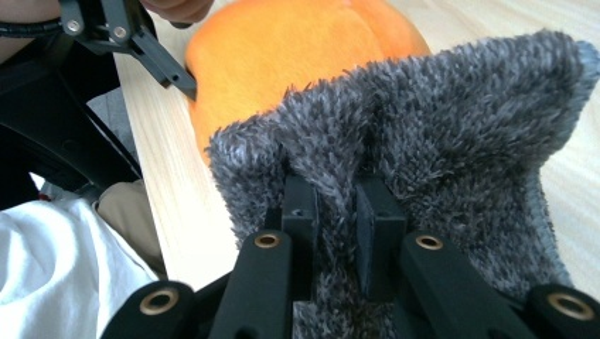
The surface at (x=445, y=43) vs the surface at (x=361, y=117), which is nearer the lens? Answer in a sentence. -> The nearer one is the surface at (x=361, y=117).
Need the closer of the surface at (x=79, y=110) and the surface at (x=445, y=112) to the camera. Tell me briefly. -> Should be the surface at (x=445, y=112).
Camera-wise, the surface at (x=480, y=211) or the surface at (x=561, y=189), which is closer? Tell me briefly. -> The surface at (x=480, y=211), I think.
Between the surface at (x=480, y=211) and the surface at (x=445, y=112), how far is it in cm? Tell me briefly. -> About 3.4 cm, straight-line.
